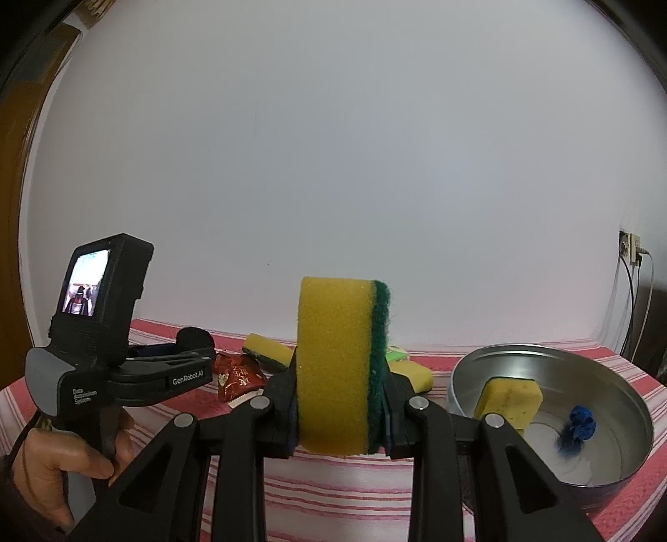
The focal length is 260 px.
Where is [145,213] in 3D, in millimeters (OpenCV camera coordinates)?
(-439, -168, 463)

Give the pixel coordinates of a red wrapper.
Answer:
(238, 375)

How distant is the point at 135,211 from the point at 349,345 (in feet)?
2.138

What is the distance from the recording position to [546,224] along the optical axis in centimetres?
36.9

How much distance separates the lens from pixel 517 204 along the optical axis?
37.1 centimetres

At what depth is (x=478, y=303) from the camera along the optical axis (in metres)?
0.424

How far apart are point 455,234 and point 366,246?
6.16 inches

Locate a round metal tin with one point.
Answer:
(605,471)

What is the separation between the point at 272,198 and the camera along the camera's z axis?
0.428 metres

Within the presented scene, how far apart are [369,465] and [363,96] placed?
20.18 inches

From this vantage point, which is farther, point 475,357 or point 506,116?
point 506,116

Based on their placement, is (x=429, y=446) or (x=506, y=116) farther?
(x=506, y=116)

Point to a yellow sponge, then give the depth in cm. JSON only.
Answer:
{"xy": [509, 400], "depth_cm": 18.7}

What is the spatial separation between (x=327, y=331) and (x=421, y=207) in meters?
0.379

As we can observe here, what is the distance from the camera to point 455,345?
0.445 m

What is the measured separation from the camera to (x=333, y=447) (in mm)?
79

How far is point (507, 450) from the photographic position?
5.2cm

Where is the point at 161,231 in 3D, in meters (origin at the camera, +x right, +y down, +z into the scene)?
(-0.384, -0.120, 0.467)

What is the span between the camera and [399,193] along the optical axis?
399 millimetres

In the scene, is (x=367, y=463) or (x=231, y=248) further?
(x=231, y=248)
